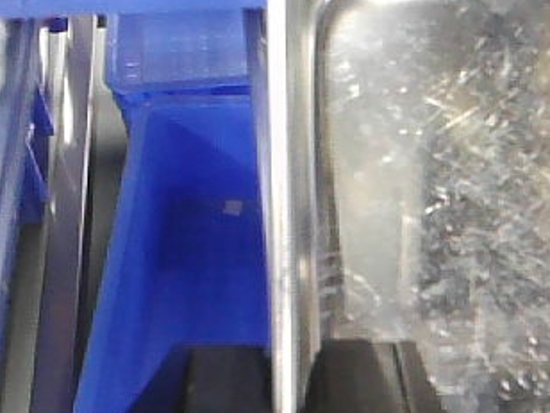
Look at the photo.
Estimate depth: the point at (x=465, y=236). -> roughly 0.179 m
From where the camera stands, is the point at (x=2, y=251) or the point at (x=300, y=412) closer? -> the point at (x=300, y=412)
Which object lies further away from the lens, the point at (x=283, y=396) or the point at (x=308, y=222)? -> the point at (x=308, y=222)
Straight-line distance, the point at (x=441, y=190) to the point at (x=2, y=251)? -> roughly 0.226 m
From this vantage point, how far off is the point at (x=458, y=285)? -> roughly 0.177 m
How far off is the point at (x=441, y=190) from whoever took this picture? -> roughly 0.178 m
